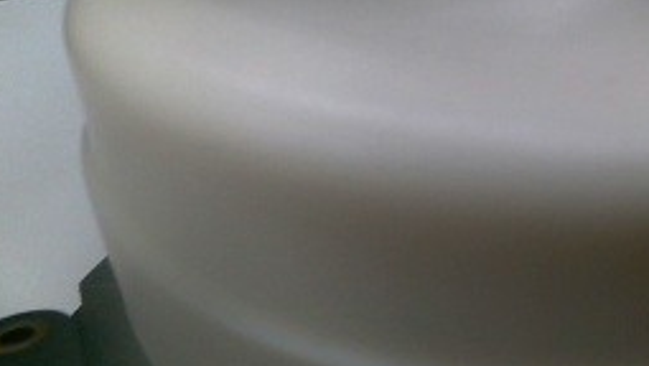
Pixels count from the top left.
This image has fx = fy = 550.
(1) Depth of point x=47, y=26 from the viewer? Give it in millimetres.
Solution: Estimated at 362 mm.
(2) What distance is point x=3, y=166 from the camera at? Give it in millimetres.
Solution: Around 241 mm.
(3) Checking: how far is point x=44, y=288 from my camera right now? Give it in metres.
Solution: It's 0.185 m away.
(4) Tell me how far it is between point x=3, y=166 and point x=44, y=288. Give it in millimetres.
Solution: It comes to 80 mm.
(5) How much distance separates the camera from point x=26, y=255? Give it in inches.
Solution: It's 7.8 in away.
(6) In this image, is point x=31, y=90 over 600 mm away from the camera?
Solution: nope
